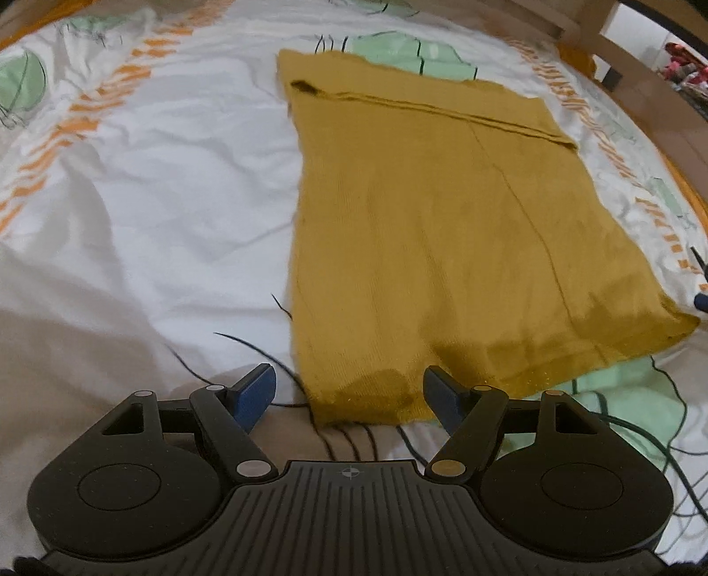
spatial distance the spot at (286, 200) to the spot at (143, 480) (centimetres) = 19
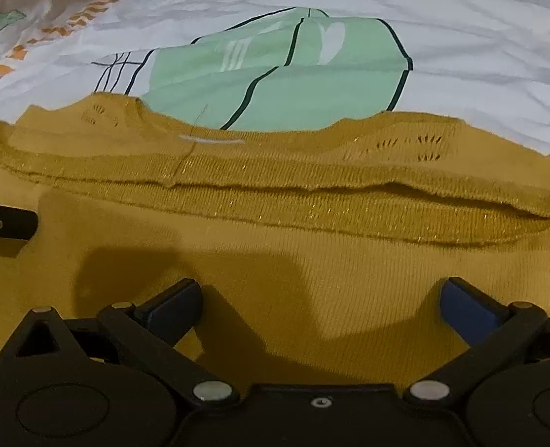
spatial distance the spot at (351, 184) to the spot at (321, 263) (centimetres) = 3
